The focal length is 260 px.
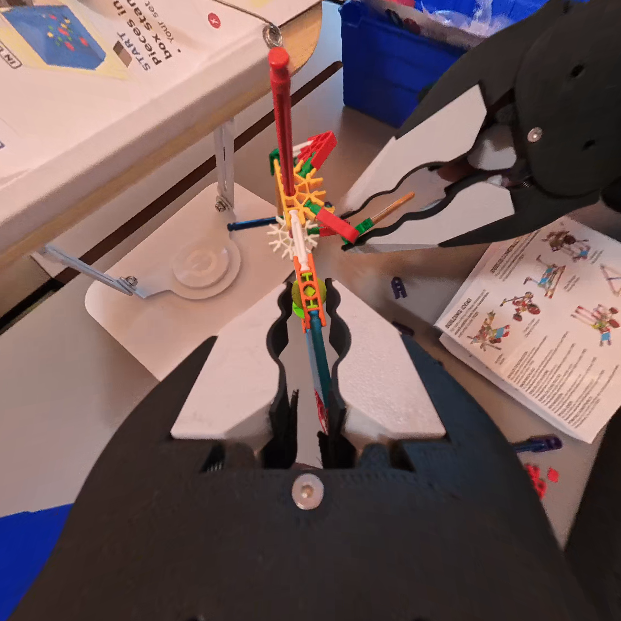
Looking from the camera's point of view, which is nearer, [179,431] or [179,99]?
[179,431]

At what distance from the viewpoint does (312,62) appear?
44.3 centimetres

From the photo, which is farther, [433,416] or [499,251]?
[499,251]

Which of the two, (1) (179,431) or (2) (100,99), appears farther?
(2) (100,99)

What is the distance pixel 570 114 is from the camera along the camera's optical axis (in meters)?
0.116

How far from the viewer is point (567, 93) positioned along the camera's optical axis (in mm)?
113

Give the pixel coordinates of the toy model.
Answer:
(299, 201)

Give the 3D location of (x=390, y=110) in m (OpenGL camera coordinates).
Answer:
(0.111, 0.276, -0.360)

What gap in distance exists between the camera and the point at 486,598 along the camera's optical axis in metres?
0.038

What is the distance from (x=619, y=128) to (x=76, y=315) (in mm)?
427

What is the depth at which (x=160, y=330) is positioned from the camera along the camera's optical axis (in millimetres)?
267

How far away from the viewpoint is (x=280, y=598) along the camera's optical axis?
38 millimetres

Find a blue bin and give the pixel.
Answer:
(386,74)

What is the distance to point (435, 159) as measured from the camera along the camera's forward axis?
142 mm

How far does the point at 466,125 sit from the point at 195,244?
0.873 ft

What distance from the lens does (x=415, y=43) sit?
283mm

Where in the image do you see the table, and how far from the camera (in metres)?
[50, 403], 0.245 metres

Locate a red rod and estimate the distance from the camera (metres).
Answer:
[282, 127], 0.092 metres

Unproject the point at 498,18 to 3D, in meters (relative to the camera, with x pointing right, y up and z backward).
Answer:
(0.253, 0.393, -0.351)

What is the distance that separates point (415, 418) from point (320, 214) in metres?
0.105

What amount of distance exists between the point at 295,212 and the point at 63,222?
0.380 feet

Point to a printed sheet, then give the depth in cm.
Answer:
[101, 83], 12.6 cm

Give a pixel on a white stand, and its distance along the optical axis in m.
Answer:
[161, 302], 0.278 m
